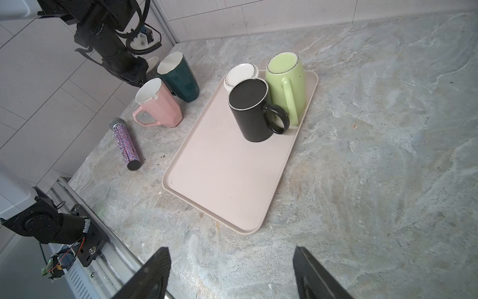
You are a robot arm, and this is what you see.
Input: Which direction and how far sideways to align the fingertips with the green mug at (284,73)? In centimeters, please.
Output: Just about 10.0 cm right.
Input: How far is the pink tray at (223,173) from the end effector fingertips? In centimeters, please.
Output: Distance is 28.0 cm.
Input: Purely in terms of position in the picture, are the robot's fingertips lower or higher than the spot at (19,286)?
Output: The robot's fingertips are higher in the picture.
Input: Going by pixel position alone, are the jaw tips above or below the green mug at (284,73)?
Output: In the picture, the jaw tips are below the green mug at (284,73).
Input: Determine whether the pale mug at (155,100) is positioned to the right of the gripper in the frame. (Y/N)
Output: N.
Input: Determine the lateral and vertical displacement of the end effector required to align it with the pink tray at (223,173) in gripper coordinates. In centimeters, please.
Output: You'd move 1.1 cm left and 10.4 cm down.
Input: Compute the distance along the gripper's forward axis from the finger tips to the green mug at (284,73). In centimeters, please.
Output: Estimated 26.6 cm.
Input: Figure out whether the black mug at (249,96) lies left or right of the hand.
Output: The black mug at (249,96)? right.
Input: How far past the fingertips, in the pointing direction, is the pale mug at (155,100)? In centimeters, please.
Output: Looks like 38.1 cm.
